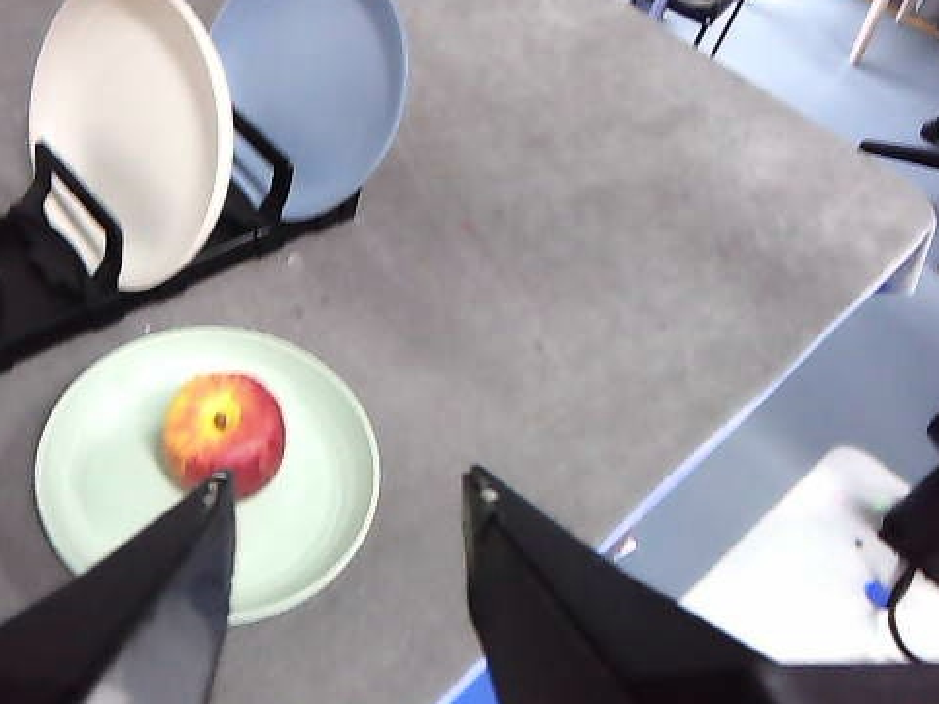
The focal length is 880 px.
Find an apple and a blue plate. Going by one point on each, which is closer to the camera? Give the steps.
Apple: at (222, 424), depth ≈ 49.6 cm
Blue plate: at (308, 32), depth ≈ 68.0 cm
Comparison: 49.6 < 68.0
Closer: apple
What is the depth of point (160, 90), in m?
0.590
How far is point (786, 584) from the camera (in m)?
0.561
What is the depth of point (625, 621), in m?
0.086
